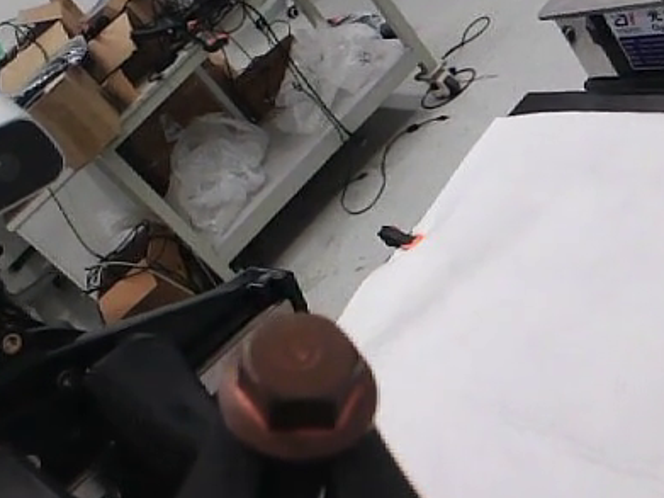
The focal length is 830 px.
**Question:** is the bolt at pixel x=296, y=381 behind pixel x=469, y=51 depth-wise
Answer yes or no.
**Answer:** no

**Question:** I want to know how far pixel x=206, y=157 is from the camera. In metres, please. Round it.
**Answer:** 2.70 metres

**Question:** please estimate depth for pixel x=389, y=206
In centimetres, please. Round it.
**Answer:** 242 centimetres

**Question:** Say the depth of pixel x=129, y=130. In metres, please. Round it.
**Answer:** 2.30 metres

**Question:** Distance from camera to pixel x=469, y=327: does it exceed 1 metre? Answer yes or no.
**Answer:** no

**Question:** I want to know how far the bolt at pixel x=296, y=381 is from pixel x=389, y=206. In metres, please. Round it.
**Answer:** 2.33 metres

